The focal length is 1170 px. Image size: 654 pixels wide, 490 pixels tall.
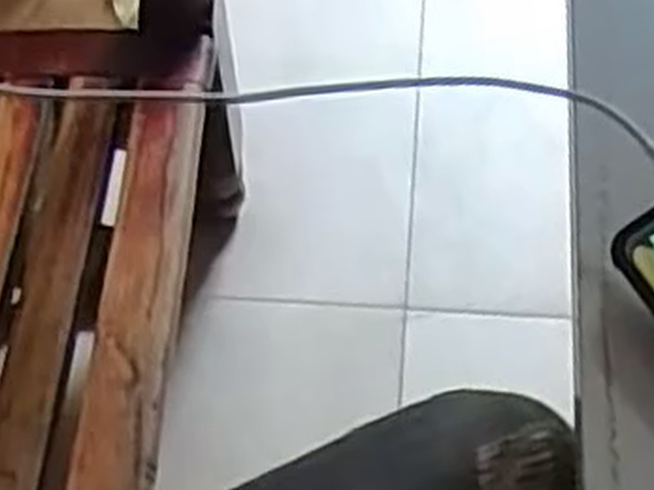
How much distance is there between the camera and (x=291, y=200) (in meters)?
1.23

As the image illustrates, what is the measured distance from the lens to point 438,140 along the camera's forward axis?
1211 millimetres

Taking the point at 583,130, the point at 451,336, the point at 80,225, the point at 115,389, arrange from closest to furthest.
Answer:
the point at 583,130 → the point at 115,389 → the point at 80,225 → the point at 451,336

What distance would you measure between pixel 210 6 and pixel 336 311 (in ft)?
1.14

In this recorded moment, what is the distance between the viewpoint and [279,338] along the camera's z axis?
1.15m

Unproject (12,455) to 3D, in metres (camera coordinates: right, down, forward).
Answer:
(-0.183, 0.123, 0.711)

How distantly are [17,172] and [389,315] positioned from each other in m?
0.40

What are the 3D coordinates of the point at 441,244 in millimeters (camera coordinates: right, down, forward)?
(116, -1, 1177)

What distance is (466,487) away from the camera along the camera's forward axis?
0.50 meters

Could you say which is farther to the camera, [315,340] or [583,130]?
[315,340]

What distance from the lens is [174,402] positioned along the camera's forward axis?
117.6cm

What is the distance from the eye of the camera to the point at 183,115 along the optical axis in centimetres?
85.1

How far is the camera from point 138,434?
0.73 metres

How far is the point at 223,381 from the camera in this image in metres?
1.17

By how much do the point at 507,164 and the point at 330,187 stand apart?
18.9 centimetres

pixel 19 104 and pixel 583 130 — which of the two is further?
pixel 19 104

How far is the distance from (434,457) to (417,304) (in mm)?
624

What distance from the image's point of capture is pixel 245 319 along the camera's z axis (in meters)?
1.15

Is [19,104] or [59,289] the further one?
[19,104]

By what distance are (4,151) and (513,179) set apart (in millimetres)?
515

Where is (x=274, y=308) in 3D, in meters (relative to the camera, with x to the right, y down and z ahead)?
(-0.050, 0.061, 1.143)

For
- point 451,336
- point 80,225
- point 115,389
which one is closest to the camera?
point 115,389

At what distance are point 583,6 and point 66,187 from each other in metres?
0.43
